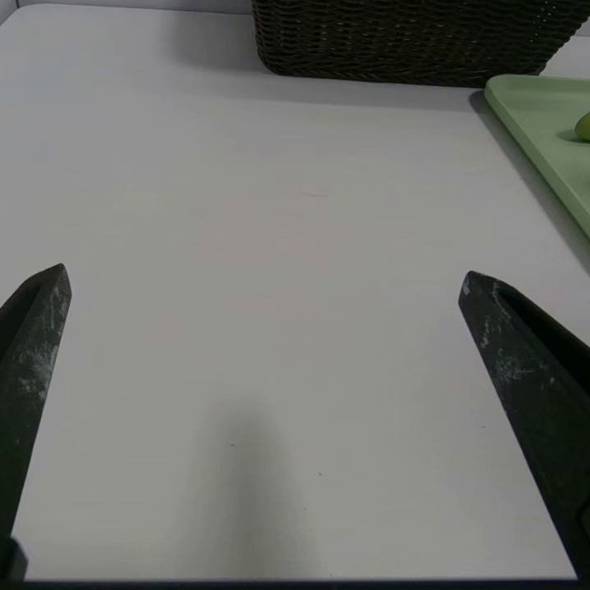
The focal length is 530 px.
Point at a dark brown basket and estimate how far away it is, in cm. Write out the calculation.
Pixel: (420, 37)
Edges: (256, 44), (564, 44)
Size in the image = 564 − 256 = 308 px
True size ≈ 24.1 cm
Distance = focal length × true size / size in the image = 530 × 24.1 / 308 = 41.5 cm
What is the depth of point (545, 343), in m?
0.096
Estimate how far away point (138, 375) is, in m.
0.214
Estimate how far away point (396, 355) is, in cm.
22.8
